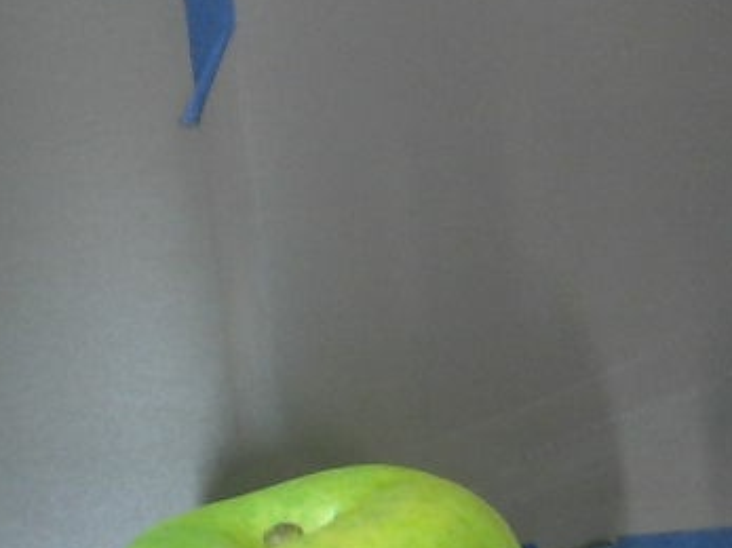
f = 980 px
The photo places the surface at (x=144, y=500) at a depth of 20.5 cm.
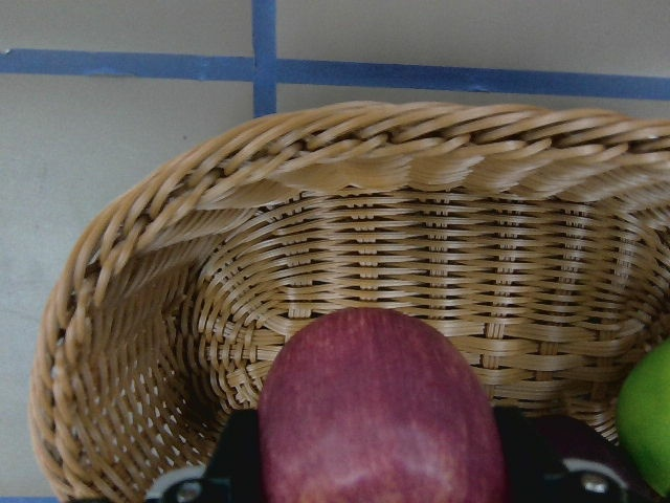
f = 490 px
The photo places the surface at (x=277, y=469) at a depth of 12.5 cm.
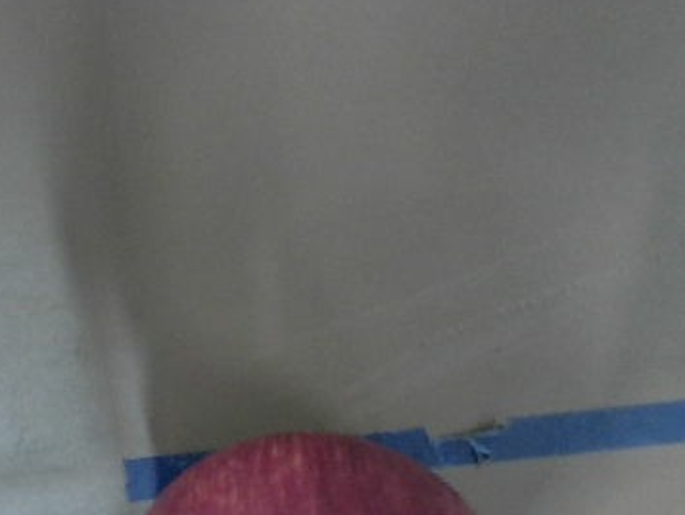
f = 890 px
The photo places the surface at (x=400, y=406) at a depth of 17.1 cm.
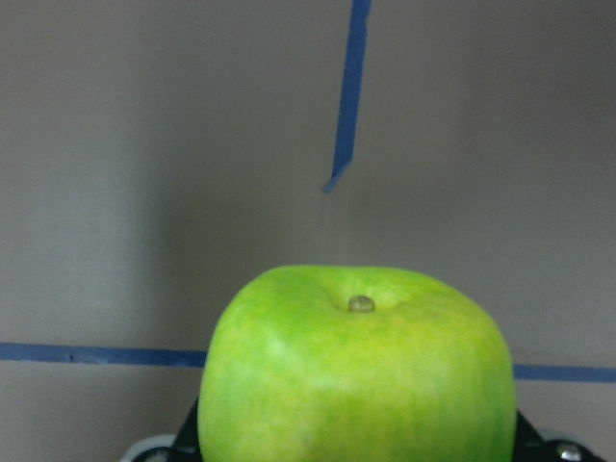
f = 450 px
The photo places the surface at (x=587, y=130) at a depth of 24.3 cm.
